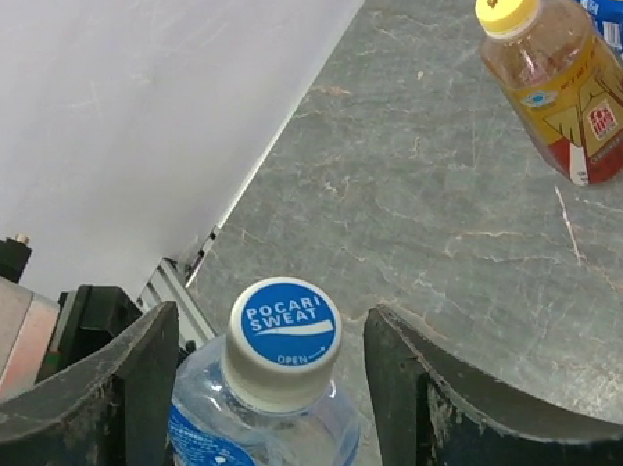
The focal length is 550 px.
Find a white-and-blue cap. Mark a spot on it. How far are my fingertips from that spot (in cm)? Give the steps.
Where the fingertips would meet: at (270, 317), depth ~ 14.9 cm
White-and-blue cap: at (285, 328), depth ~ 13.8 cm
Ahead = object depth - fingertip depth = 13.8 - 14.9 = -1.1 cm
Right of the fingertips ~ 0.4 cm
Down from the fingertips ~ 0.2 cm
Distance = sqrt(ahead**2 + right**2 + down**2) = sqrt((-1.1)**2 + 0.4**2 + 0.2**2) = 1.2 cm
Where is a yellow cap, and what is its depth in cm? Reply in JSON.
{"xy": [507, 4], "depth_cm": 29.1}
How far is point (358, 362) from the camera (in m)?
0.509
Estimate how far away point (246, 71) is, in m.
0.712
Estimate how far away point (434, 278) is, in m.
0.481
